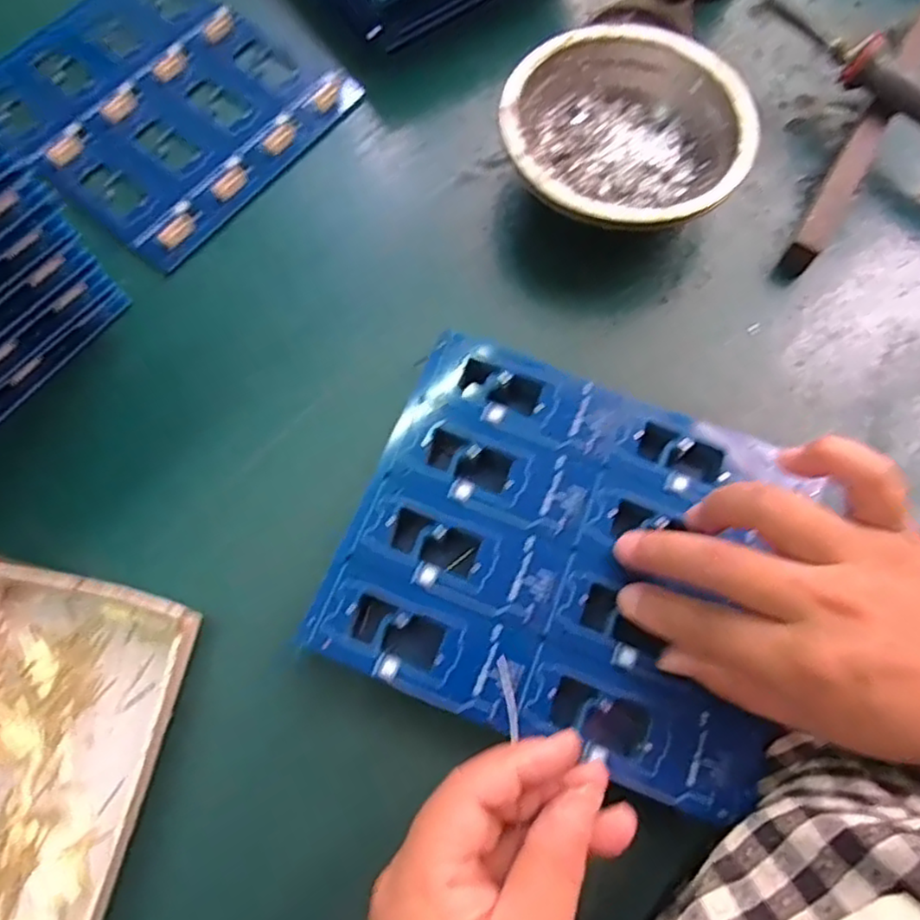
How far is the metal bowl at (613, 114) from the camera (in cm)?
36.6
